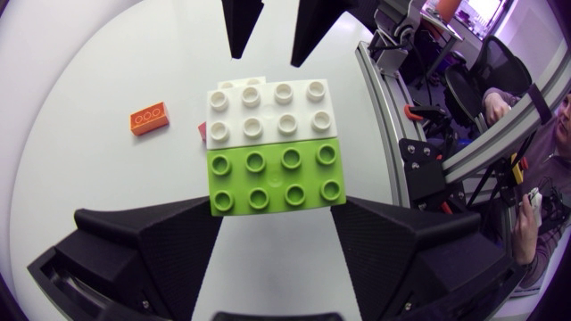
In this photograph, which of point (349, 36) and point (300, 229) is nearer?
point (300, 229)

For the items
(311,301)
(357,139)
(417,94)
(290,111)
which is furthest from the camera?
(417,94)

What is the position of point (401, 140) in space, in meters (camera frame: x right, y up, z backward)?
(0.192, 0.007, -0.270)

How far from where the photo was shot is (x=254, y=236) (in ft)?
0.747

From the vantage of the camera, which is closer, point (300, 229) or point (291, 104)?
point (291, 104)

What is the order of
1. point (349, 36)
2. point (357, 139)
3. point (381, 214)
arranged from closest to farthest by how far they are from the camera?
point (381, 214), point (357, 139), point (349, 36)

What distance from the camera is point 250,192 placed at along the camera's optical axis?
9.3 cm

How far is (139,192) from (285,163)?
0.243 metres

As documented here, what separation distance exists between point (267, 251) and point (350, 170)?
16.3 cm

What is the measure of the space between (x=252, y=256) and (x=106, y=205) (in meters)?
0.225

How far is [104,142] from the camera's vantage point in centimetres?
25.4

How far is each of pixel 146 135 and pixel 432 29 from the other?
2.002 m

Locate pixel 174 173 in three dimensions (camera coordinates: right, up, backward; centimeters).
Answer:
(-13.9, -3.9, -25.1)

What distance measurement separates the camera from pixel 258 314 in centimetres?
17.9

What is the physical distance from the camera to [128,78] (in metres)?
0.324

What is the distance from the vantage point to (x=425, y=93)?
155.9 cm

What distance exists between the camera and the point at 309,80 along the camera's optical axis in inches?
4.27

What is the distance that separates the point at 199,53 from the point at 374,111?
0.368m

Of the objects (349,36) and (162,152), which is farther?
(349,36)

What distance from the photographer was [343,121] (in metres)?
0.326

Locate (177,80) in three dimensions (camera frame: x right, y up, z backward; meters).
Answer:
(-0.180, 0.119, -0.330)

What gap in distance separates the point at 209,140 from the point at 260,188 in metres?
0.036

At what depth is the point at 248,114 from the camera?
104mm
